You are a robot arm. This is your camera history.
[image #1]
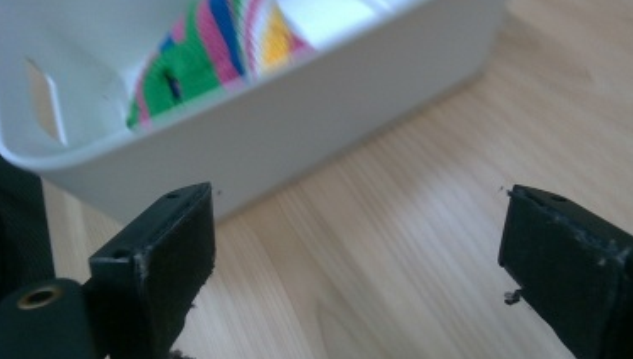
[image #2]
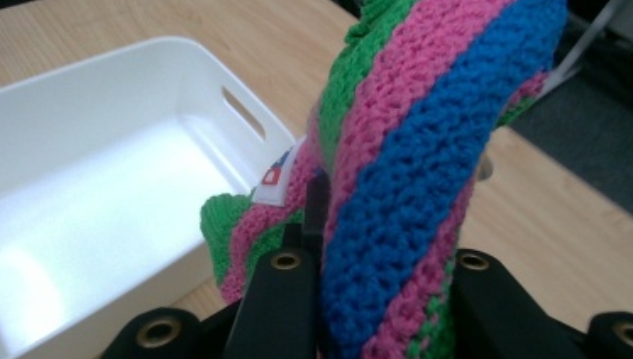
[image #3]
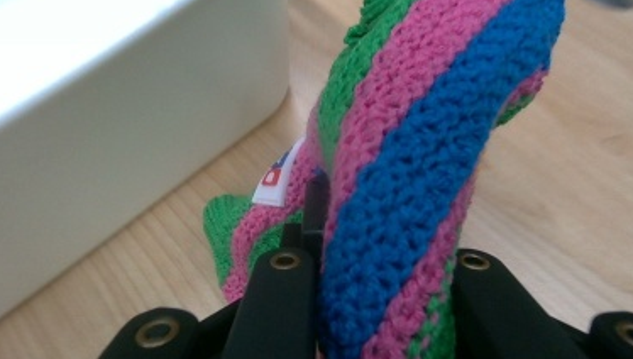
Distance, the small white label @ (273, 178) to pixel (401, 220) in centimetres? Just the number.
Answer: 6.8
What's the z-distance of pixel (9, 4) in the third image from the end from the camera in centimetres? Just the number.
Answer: 23.0
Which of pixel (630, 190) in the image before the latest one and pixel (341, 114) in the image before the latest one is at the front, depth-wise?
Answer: pixel (341, 114) in the image before the latest one
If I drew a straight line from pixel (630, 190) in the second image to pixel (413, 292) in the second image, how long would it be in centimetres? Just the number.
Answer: 158.5
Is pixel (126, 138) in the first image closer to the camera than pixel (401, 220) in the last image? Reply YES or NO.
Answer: NO
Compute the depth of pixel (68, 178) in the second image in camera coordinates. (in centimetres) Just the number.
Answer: 35.5
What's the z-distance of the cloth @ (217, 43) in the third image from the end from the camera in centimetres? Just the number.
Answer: 23.2
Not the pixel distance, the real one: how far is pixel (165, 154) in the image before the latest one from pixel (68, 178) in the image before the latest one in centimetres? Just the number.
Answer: 9.0
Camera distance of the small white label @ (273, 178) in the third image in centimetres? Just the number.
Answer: 12.5
